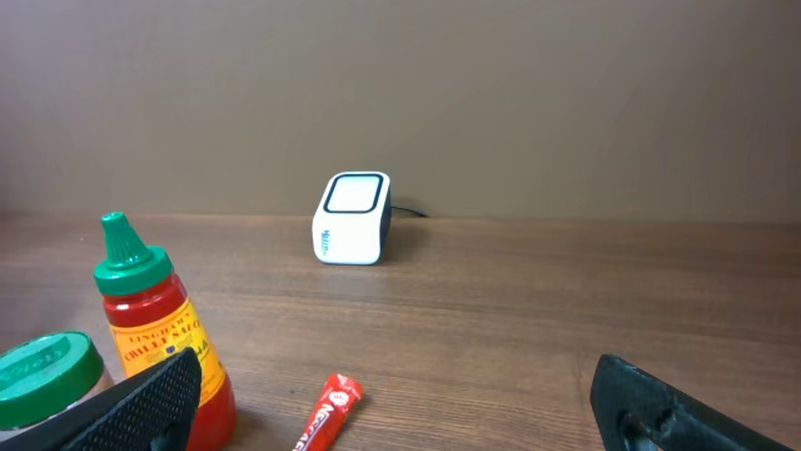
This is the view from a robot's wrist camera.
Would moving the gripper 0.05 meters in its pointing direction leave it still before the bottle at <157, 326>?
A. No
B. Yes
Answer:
B.
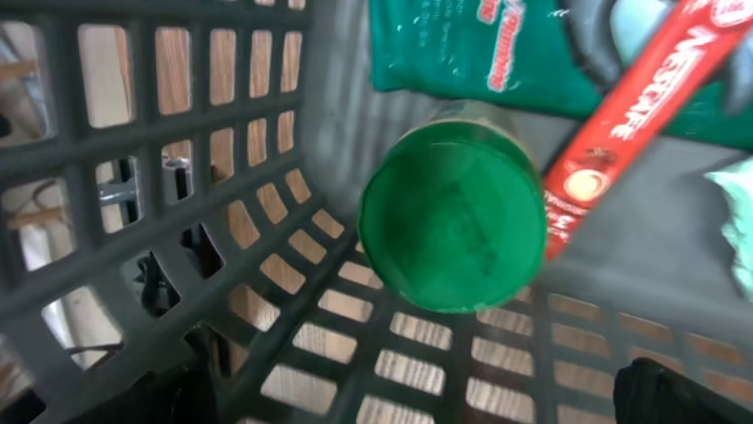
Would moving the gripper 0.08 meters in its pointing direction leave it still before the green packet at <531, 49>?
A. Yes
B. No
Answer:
A.
